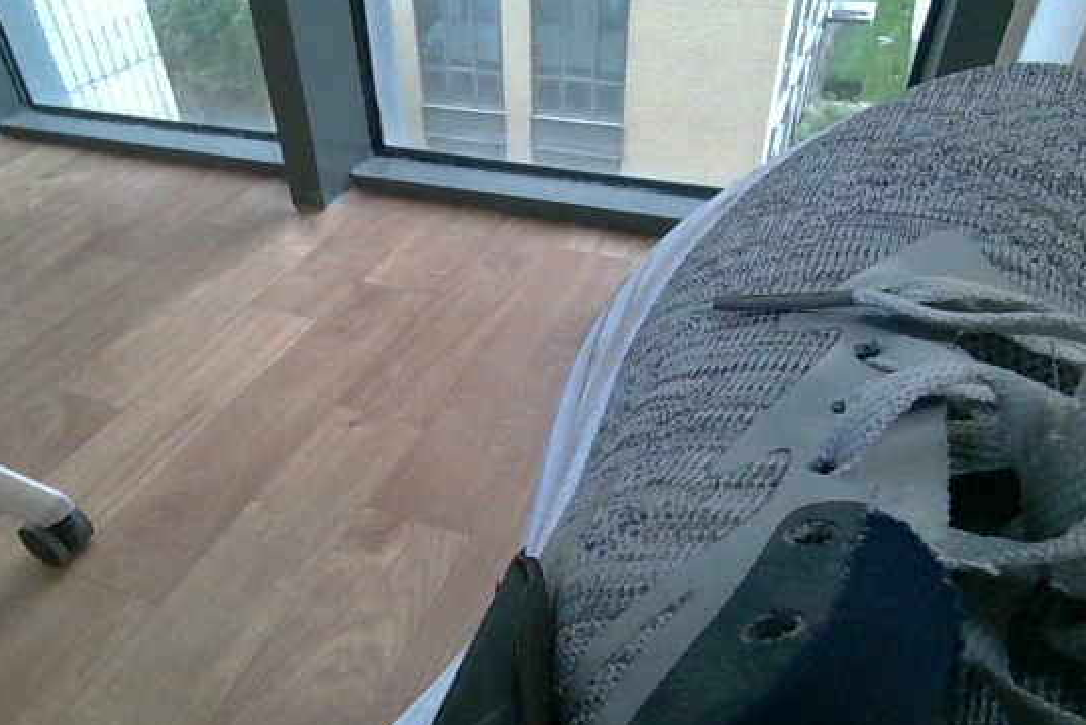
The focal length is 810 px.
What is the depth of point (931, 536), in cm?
7.8
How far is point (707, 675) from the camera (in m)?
0.064
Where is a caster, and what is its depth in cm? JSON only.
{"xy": [55, 544], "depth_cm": 77.3}
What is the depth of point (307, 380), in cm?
100.5
